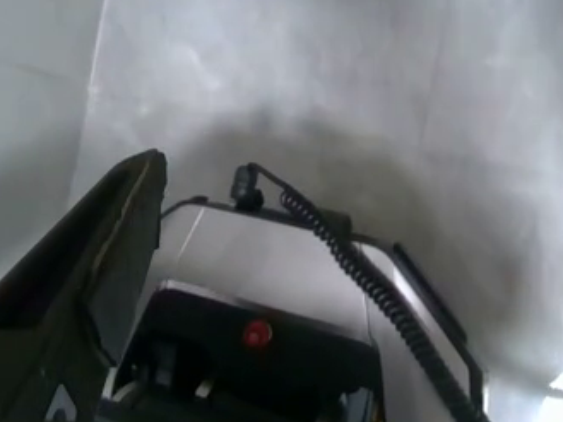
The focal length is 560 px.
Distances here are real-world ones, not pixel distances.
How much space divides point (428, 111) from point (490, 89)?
87 millimetres

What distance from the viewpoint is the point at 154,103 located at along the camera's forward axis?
2.977ft

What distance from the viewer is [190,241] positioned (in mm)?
614

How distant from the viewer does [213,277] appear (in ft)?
1.992

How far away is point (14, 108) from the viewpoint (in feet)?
2.707

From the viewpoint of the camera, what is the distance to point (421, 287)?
1.841ft

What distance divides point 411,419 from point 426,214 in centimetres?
31.1

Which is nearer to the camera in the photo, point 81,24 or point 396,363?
point 396,363

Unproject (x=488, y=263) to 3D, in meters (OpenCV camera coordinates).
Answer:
(0.277, 0.071, 0.728)

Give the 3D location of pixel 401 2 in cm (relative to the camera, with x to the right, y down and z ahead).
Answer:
(16.8, -29.3, 75.5)

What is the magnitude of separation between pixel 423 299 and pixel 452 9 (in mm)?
418

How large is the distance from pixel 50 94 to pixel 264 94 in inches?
12.74

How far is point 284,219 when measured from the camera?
0.583 m

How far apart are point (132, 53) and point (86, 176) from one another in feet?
0.704

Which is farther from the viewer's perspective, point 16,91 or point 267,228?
point 16,91

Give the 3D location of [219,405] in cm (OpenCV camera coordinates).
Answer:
(-6.1, 19.9, 59.2)

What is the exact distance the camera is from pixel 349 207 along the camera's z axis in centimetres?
79.9

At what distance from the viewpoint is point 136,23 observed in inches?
35.62

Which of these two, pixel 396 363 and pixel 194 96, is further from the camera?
pixel 194 96

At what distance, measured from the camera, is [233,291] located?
599 millimetres

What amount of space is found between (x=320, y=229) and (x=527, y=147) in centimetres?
34.0
